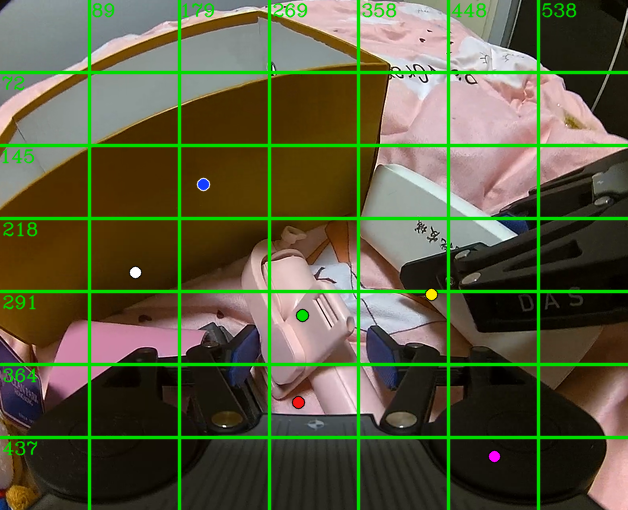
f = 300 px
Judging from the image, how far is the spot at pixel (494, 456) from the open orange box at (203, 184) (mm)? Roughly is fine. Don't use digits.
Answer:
One hundred fifty-five millimetres
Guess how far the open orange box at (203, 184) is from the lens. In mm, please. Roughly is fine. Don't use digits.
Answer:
One hundred forty millimetres
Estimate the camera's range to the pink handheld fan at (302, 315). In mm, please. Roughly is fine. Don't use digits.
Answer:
One hundred thirty-six millimetres
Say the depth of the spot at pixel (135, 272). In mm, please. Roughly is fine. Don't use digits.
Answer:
One hundred fifty-eight millimetres
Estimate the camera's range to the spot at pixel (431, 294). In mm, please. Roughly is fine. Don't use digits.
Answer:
One hundred thirty-seven millimetres
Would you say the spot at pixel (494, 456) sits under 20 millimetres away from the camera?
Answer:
No
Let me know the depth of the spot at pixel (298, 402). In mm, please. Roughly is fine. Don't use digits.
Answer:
One hundred forty-one millimetres
